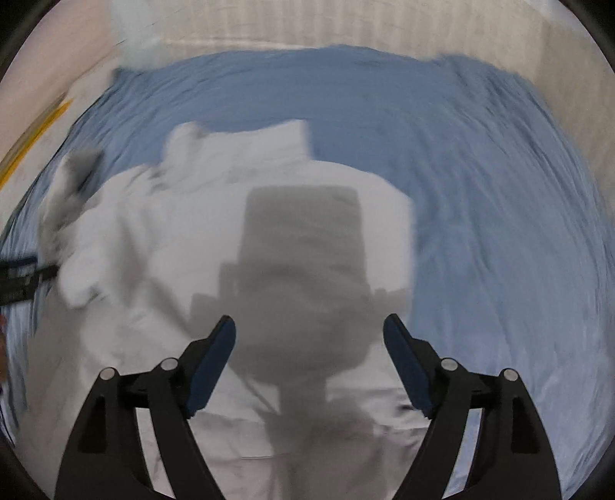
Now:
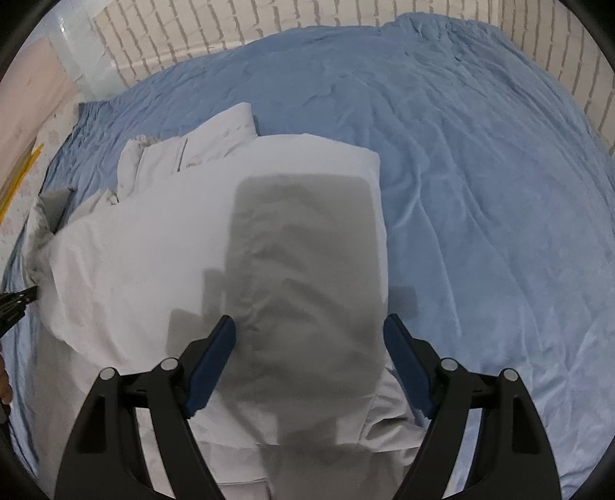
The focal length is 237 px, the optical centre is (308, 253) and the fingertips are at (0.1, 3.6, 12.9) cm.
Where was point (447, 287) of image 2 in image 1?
[445, 318]
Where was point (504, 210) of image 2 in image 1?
[501, 264]
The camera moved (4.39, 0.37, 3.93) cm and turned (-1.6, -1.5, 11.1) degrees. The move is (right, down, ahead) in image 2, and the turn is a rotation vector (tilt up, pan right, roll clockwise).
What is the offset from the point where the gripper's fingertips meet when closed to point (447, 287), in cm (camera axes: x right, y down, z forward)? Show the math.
Same point in image 1: (445, 318)
Lens distortion: too large to triangulate
Depth by eye ≈ 16.1 cm
Right of the camera ≈ 10.8 cm
Down from the camera ≈ 2.7 cm
Offset = (right, down, depth) − fingertips = (10.8, 2.7, 16.1) − (0.1, 3.6, 12.9) = (10.7, -0.9, 3.2) cm
Between the fingers? no
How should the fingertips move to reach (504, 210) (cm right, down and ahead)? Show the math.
Same point in image 1: (501, 264)
Lens distortion: too large to triangulate
Depth by eye ≈ 17.9 cm
Right of the camera ≈ 20.2 cm
Down from the camera ≈ -4.5 cm
Offset = (right, down, depth) − fingertips = (20.2, -4.5, 17.9) − (0.1, 3.6, 12.9) = (20.1, -8.1, 5.0) cm
Between the fingers? no
